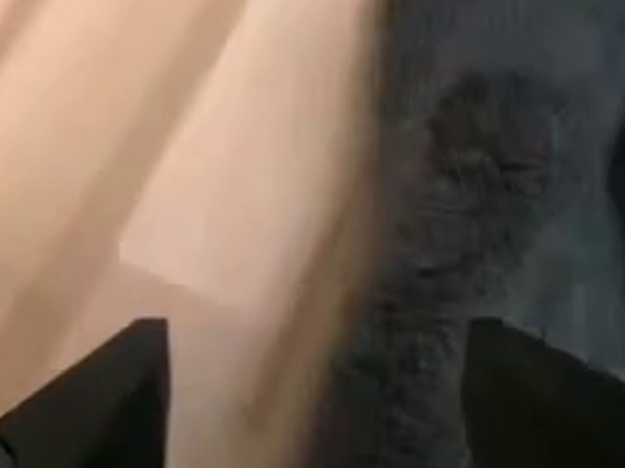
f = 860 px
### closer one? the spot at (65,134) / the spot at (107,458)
Between the spot at (65,134) and the spot at (107,458), the one more in the foreground is the spot at (107,458).

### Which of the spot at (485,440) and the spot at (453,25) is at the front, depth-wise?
The spot at (485,440) and the spot at (453,25) differ in depth, and the closer of them is the spot at (485,440).

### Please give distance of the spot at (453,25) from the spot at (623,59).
The estimated distance from the spot at (623,59) to the spot at (453,25) is 39 millimeters.

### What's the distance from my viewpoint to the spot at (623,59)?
The range from the camera to the spot at (623,59) is 202 millimeters.

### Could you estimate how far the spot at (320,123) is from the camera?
From where the picture was taken, the spot at (320,123) is about 219 millimeters away.

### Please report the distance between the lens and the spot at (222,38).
In camera coordinates, the spot at (222,38) has a depth of 219 millimeters.

